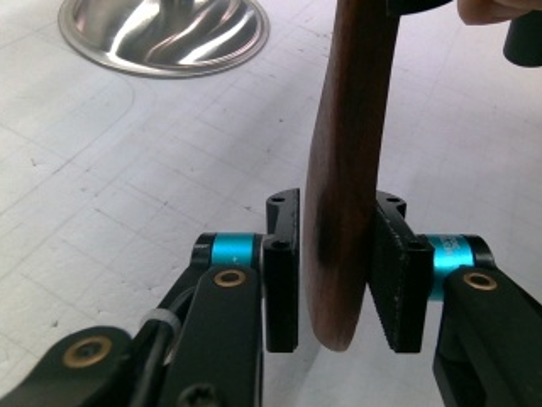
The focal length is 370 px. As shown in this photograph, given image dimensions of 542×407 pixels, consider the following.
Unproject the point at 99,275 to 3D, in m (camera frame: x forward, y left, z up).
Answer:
(0.162, 0.073, -0.031)

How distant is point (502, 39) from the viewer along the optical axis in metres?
0.333

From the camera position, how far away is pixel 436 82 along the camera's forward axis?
27.8cm

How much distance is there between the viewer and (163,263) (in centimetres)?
16.8

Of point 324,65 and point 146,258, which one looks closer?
point 146,258

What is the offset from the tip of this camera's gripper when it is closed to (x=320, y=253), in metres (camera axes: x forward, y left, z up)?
(-0.016, 0.004, -0.006)

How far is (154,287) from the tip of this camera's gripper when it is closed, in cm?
8.7

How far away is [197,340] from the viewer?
56mm

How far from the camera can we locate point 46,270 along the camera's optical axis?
6.34 inches

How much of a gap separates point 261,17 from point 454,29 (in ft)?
0.608

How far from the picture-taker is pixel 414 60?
0.963ft

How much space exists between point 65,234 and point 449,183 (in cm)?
20.7

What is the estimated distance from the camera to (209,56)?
255 mm

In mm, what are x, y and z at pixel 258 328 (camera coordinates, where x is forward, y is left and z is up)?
(59, 2, -20)

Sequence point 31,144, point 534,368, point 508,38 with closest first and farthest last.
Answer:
1. point 534,368
2. point 508,38
3. point 31,144

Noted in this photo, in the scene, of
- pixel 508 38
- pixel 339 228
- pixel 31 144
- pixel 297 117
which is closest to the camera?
pixel 339 228

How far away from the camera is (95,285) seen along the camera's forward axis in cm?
15.9

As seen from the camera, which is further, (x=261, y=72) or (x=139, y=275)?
(x=261, y=72)

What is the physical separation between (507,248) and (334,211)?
0.155 metres

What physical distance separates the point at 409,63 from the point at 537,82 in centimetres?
11.7

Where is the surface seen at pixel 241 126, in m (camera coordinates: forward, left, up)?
(0.224, 0.017, 0.046)

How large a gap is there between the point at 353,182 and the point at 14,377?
14.0 centimetres

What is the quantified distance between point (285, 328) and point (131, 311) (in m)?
0.097

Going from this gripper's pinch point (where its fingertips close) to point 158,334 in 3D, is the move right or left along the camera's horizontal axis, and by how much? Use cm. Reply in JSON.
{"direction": "left", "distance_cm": 3.7}

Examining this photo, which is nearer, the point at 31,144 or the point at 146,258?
the point at 146,258

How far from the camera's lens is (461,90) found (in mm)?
275

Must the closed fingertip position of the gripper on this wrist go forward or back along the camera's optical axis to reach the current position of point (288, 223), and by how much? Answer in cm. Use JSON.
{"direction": "back", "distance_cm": 2.4}
